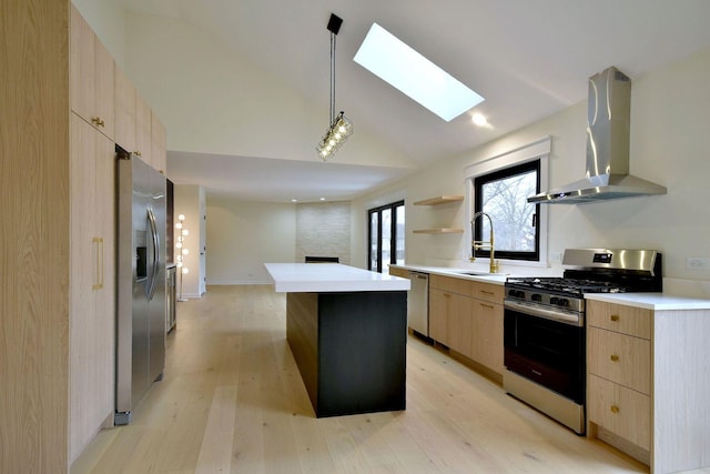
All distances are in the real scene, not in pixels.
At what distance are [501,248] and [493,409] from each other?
1963 mm

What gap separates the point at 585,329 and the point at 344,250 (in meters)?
8.38

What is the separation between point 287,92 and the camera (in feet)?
16.7

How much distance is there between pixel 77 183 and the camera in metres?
1.88

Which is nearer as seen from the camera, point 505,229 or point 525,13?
point 525,13

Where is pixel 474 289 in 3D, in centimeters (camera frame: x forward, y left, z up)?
(348, -107, -47)

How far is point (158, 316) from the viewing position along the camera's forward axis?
9.84 ft

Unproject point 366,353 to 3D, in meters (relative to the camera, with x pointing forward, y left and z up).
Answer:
(2.64, -0.08, -0.80)

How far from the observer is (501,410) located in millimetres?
2705

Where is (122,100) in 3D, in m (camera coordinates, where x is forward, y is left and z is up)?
(2.49, 1.50, 0.88)

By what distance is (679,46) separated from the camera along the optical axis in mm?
2281

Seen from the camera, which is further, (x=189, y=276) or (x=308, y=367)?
(x=189, y=276)

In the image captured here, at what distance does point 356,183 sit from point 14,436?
20.1 ft

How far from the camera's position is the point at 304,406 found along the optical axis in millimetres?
2717

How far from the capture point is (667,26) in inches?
87.1

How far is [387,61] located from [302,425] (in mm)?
3577

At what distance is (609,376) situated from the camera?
7.13 feet

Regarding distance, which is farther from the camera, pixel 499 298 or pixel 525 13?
pixel 499 298

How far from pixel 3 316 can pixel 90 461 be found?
88 cm

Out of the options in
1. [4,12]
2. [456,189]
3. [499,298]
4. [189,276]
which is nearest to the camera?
[4,12]

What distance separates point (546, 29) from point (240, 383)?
11.4 ft

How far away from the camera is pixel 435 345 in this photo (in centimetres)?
434

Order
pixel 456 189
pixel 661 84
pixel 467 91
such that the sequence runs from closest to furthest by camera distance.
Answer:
pixel 661 84 → pixel 467 91 → pixel 456 189
